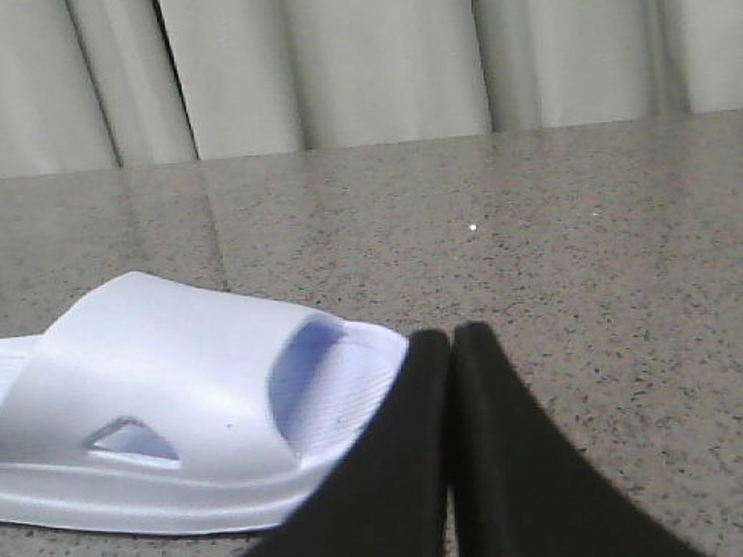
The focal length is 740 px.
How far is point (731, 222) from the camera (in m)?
0.412
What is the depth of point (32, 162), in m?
0.690
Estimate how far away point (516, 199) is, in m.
0.486
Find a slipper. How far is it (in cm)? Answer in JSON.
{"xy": [174, 408], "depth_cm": 23.5}
